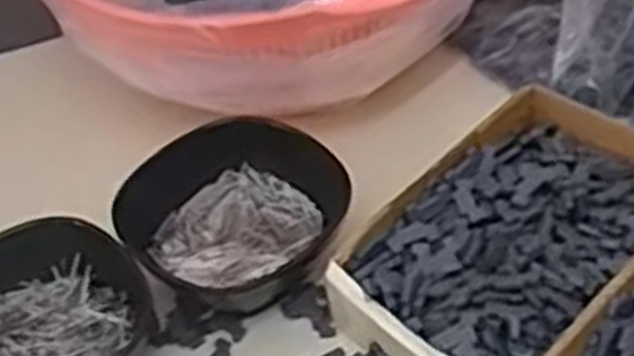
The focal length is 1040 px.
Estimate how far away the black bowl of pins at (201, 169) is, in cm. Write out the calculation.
Opposite edges: (161, 282), (309, 134)
Physical size ≈ 10.7 cm
Size in the image = √((309 − 161)² + (282 − 134)²) = 209 px
Depth = focal length × physical size / size in the image = 1040 × 10.7 / 209 = 53.2 cm
